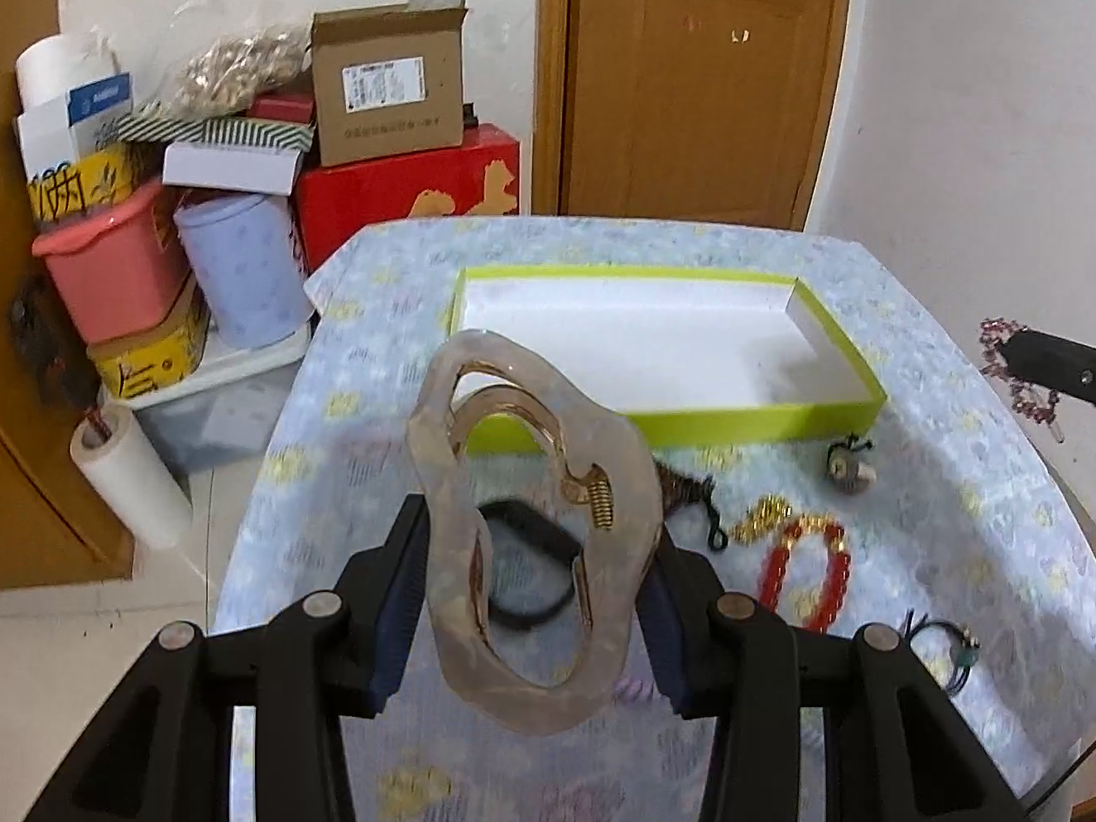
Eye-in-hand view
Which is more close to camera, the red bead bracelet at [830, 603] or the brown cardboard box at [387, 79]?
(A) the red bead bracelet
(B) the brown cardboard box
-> A
